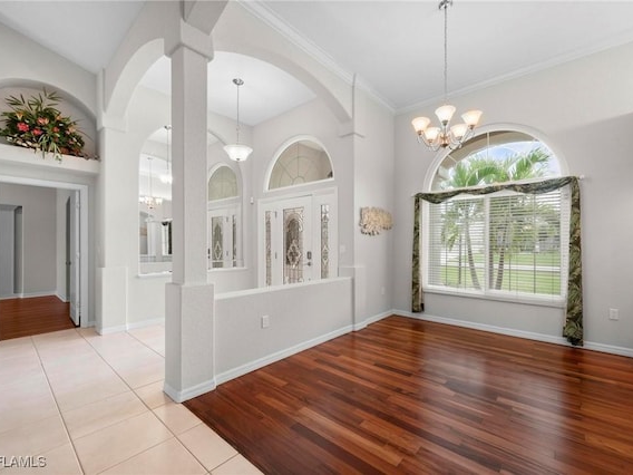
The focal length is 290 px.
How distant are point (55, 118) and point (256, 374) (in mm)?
4259

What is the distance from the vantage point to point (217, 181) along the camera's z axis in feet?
22.9

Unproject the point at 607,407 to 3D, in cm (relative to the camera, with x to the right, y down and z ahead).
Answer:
(228, 133, 222)

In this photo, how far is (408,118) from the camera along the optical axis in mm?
5064

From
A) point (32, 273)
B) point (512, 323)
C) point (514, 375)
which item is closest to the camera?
point (514, 375)

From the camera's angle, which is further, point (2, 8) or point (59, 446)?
point (2, 8)

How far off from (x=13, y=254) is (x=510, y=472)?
9.59m

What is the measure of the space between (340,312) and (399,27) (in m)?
3.56

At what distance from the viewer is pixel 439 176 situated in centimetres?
473

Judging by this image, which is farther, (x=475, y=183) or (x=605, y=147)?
(x=475, y=183)

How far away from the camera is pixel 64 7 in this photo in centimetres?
326

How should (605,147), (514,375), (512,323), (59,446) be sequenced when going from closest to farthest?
(59,446) < (514,375) < (605,147) < (512,323)

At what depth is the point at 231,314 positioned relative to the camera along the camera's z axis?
2846 mm

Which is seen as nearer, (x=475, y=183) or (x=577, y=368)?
(x=577, y=368)

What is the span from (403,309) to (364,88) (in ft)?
12.0

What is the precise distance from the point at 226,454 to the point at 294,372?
116 cm

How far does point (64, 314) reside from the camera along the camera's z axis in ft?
17.2

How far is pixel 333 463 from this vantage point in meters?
1.72

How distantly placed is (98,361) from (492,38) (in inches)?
226

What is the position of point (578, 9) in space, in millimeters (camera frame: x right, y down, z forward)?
(2682, -2325, 2909)

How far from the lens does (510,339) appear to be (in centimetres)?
381

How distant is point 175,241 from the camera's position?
2546 millimetres

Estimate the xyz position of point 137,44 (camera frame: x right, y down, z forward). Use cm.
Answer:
(-195, -211, 327)
